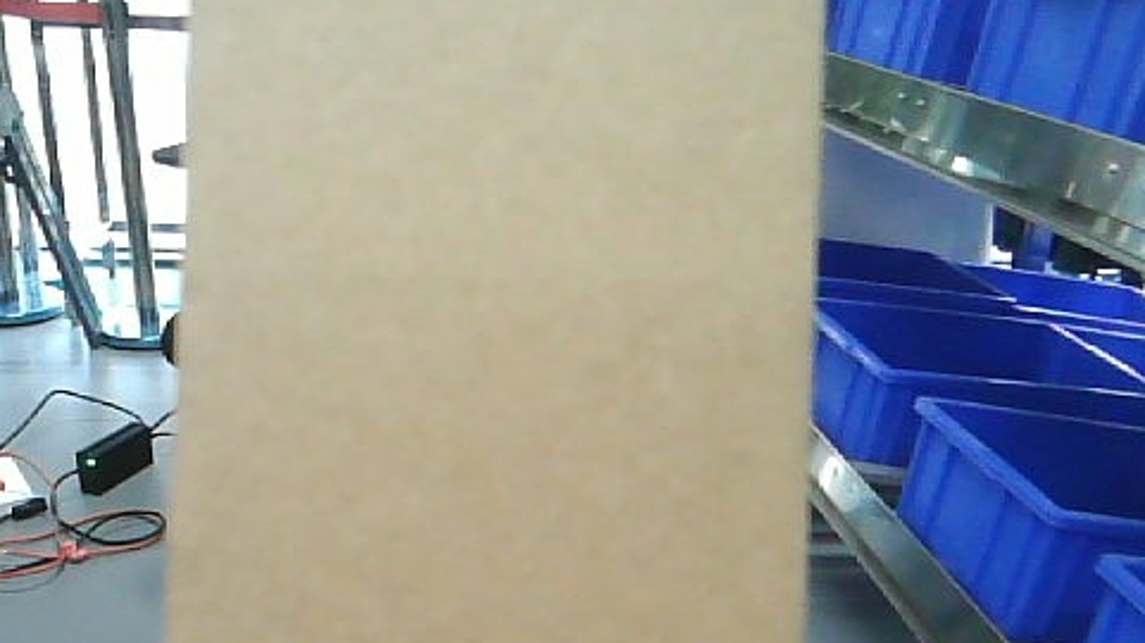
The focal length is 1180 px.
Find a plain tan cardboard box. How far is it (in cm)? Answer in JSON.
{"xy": [489, 467], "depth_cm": 8.4}
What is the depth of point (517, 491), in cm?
8.4
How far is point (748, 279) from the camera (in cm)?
8.5
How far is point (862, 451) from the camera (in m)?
1.679
